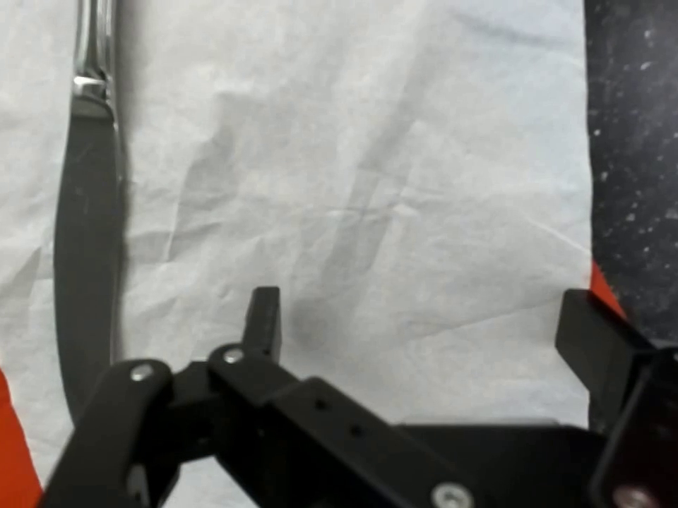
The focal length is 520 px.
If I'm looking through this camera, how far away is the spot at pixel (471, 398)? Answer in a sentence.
Seen from the camera, the spot at pixel (471, 398) lies at a depth of 17.5 centimetres.
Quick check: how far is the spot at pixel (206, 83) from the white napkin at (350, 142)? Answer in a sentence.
The distance from the spot at pixel (206, 83) to the white napkin at (350, 142) is 4.6 centimetres.
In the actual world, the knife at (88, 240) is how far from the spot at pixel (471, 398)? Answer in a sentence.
Going straight from the knife at (88, 240) to the spot at pixel (471, 398) covers 13.6 centimetres.
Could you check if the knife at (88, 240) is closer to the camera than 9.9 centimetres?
no
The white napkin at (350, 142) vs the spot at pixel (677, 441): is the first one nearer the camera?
no
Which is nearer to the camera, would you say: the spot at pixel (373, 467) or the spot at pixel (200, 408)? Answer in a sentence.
Of the spot at pixel (373, 467) and the spot at pixel (200, 408), the shallower in depth is the spot at pixel (373, 467).
